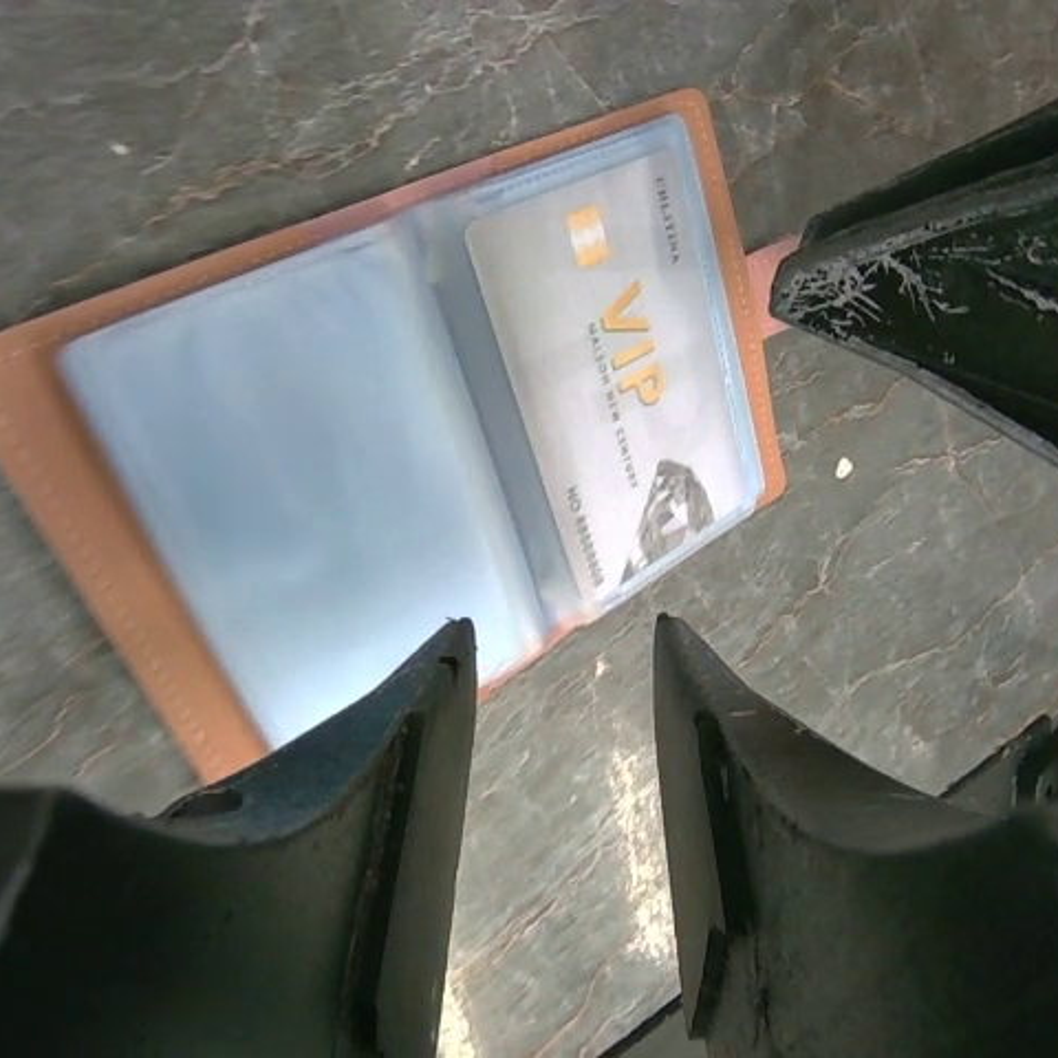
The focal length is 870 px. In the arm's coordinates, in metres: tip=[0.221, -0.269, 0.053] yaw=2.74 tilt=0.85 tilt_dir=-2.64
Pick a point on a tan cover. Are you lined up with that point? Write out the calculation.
Tan cover: pixel (3, 380)
Spot straight below the gripper: (456, 591)
Gap right in the image ≈ -0.074 m
Gap up in the image ≈ 0.047 m
Image right, in the arm's axes = (cos(yaw), sin(yaw)) = (cos(2.74), sin(2.74)) = (-0.920, 0.391)
Image up, in the arm's axes = (-sin(yaw), cos(yaw)) = (-0.391, -0.920)
Move = gap right * image right + gap up * image up = -0.074 * (-0.920, 0.391) + 0.047 * (-0.391, -0.920) = (0.050, -0.072) m
Target = tip + move = (0.221, -0.269) + (0.050, -0.072) = (0.271, -0.341) m
Length of the move = sqrt(0.050^2 + (-0.072)^2) = 0.088 m
Lined up (within 0.02 m)? 0.088 >= 0.02, so no
